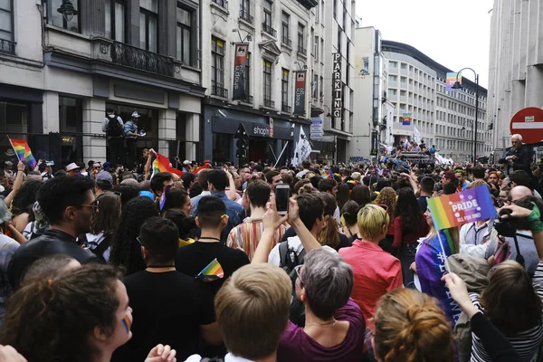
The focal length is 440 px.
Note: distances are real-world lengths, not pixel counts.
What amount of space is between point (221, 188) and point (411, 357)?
4518mm

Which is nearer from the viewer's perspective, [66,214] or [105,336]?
[105,336]

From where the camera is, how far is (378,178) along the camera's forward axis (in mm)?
10719

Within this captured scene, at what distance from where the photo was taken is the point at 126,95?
59.1ft

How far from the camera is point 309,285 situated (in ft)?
8.49

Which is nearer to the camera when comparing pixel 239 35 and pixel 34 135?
pixel 34 135

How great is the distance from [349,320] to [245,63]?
2630cm

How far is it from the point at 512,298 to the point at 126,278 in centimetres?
240

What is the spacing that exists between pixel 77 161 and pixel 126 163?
4034 mm

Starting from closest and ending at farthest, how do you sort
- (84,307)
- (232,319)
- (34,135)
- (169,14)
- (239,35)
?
(84,307) → (232,319) → (34,135) → (169,14) → (239,35)

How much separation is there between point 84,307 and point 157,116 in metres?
19.9

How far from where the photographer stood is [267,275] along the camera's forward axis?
7.17 ft

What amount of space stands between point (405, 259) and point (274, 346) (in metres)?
4.31

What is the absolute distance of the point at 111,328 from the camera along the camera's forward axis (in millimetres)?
1824

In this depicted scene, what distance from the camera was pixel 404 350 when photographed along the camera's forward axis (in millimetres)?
1952

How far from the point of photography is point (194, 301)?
9.53 ft

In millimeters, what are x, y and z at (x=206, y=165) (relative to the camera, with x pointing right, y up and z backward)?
(-1671, 409, -11359)

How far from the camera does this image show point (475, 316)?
2.44m

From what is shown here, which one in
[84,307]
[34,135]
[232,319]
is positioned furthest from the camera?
[34,135]

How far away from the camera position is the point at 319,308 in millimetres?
2570

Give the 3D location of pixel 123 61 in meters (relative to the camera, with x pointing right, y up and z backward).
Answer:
(-5.86, 4.71, -17.41)

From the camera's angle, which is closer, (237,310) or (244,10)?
(237,310)

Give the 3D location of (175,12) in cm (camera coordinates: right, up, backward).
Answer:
(-453, 793, -2066)
